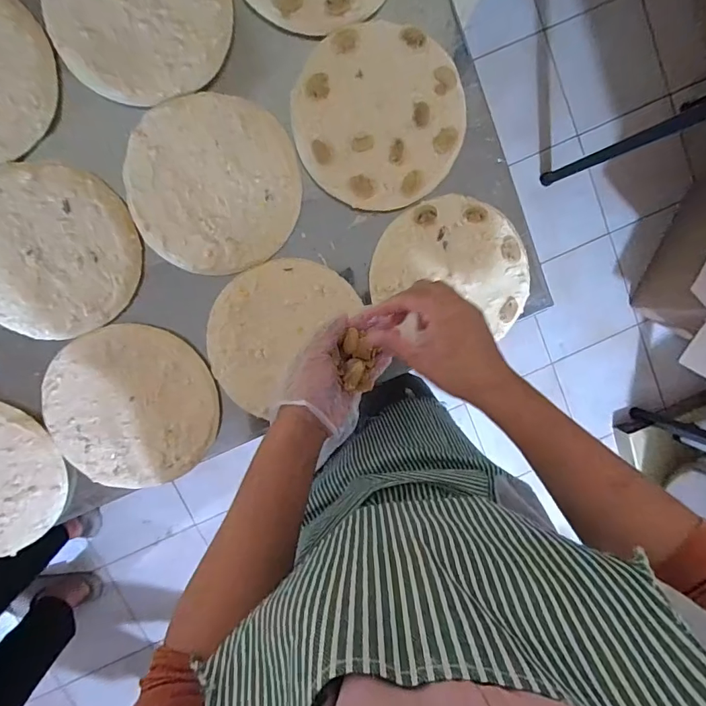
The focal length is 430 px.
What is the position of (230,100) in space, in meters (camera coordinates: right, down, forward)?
(-0.143, -0.295, 0.508)

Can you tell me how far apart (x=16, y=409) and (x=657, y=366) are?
1.61 meters

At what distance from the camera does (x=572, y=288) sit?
134.4 cm

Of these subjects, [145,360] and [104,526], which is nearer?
[145,360]

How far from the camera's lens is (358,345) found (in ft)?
1.51

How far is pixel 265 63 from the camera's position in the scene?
1.758ft

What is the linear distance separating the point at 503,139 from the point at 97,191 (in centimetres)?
113.6

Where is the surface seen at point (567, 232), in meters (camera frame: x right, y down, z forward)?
(0.645, -0.363, 1.309)

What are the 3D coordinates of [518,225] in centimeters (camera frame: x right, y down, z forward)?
(21.6, -16.6, 56.8)

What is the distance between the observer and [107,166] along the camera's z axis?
2.260 ft

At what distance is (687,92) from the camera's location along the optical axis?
1262mm

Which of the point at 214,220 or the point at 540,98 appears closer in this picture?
the point at 214,220

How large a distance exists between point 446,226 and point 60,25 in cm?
49.3

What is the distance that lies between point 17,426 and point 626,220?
1518mm

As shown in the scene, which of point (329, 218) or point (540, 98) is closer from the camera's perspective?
point (329, 218)

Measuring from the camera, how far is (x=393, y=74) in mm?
514

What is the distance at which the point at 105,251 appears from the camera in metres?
0.52

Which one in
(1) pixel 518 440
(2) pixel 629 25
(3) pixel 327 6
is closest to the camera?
(1) pixel 518 440

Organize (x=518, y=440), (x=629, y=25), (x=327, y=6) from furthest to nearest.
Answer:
(x=629, y=25) > (x=327, y=6) > (x=518, y=440)

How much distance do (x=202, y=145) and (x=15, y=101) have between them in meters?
0.21

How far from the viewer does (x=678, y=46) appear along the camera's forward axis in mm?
1221

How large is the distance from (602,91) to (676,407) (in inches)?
39.00

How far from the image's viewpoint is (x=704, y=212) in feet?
3.78
